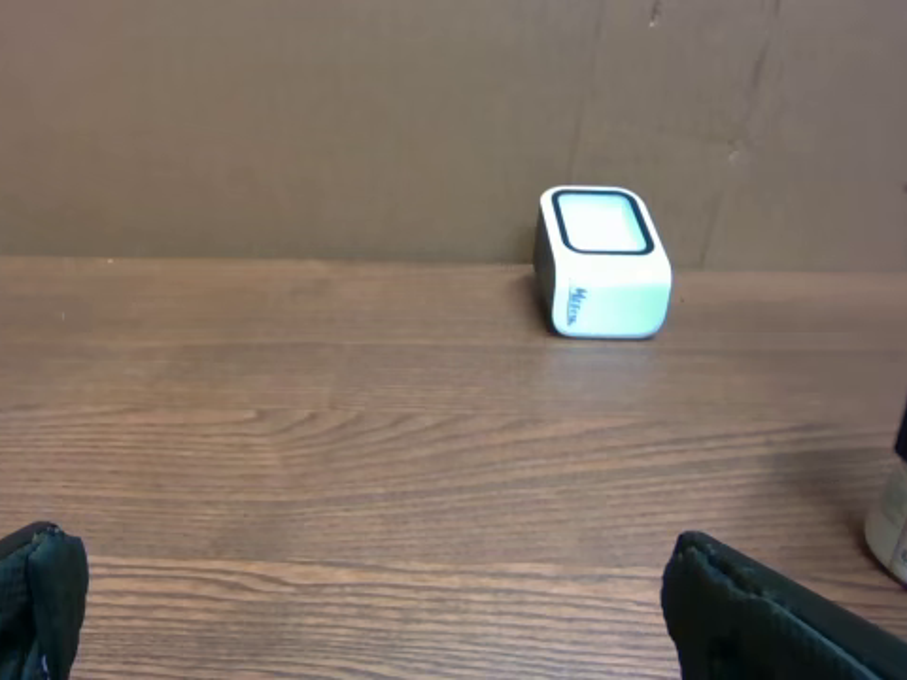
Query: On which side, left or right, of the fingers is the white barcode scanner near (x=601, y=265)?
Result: Right.
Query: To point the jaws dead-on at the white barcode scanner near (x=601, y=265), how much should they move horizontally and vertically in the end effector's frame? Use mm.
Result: Right by 181 mm, down by 83 mm.
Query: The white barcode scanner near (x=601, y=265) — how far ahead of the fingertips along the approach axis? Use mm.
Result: Approximately 379 mm.
